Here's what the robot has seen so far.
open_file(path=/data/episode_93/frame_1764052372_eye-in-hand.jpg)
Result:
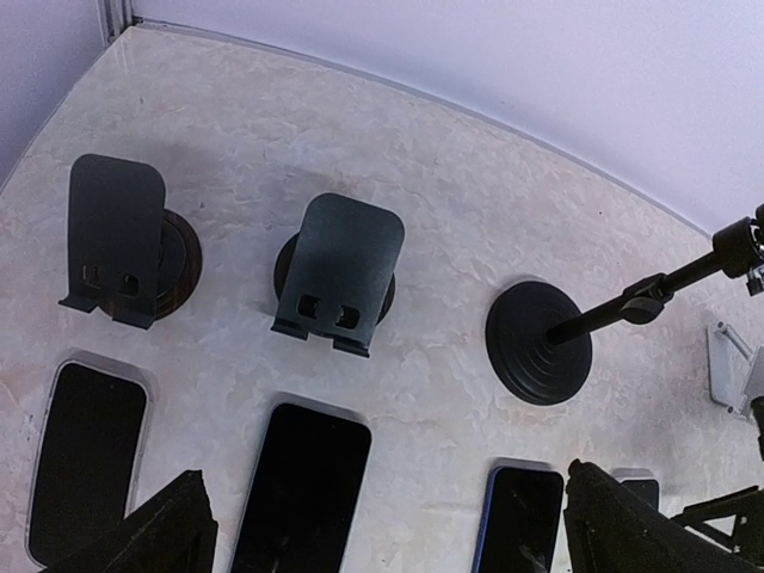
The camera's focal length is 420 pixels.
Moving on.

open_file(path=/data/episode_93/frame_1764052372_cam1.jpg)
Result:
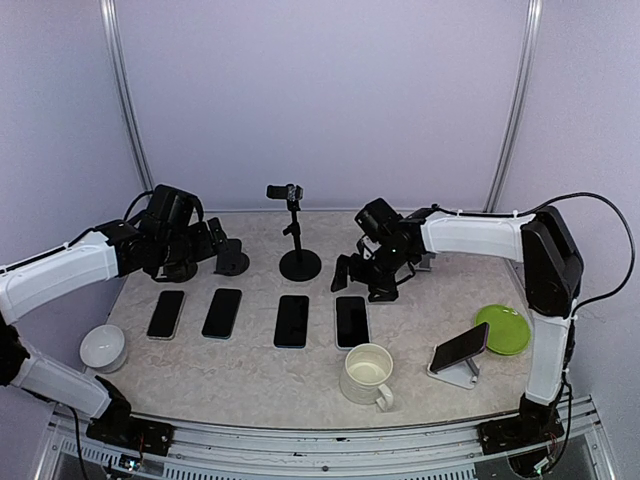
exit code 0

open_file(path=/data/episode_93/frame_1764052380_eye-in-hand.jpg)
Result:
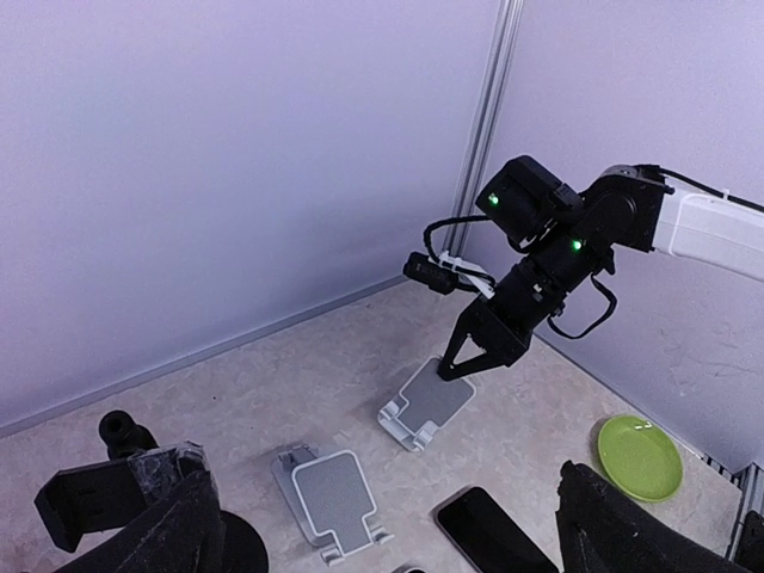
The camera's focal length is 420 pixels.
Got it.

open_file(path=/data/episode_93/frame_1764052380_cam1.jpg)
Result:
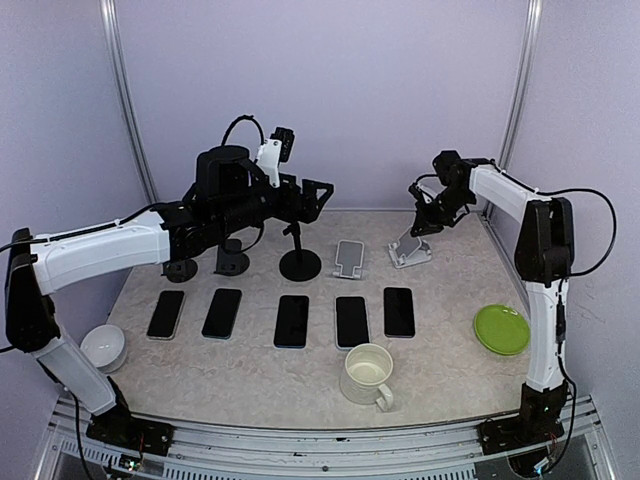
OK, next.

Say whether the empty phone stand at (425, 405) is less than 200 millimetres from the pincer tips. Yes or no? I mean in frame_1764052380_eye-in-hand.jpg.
no
